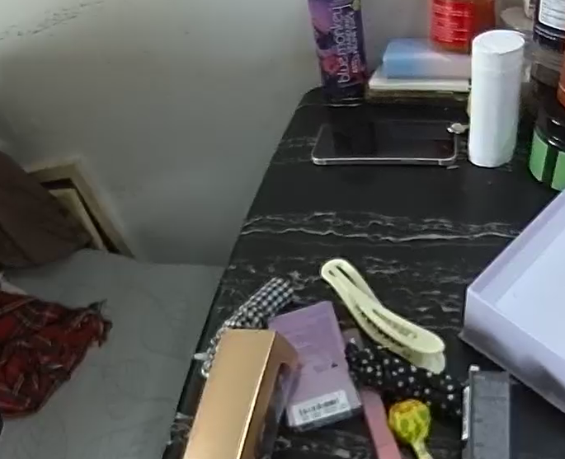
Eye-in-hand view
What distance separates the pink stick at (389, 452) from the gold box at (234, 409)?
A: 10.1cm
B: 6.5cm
A: 10.1cm
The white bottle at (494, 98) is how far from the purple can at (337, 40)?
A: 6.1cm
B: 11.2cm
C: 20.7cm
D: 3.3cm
C: 20.7cm
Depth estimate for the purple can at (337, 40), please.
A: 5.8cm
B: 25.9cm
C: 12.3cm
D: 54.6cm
D: 54.6cm
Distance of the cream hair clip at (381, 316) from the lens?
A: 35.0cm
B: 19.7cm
A: 35.0cm
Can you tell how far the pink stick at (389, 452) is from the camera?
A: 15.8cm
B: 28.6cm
B: 28.6cm
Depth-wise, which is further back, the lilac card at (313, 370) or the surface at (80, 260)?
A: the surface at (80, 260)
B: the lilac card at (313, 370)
A: the surface at (80, 260)
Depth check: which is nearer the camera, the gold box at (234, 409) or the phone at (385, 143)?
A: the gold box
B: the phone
A: the gold box
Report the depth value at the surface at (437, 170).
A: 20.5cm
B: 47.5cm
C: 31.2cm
B: 47.5cm
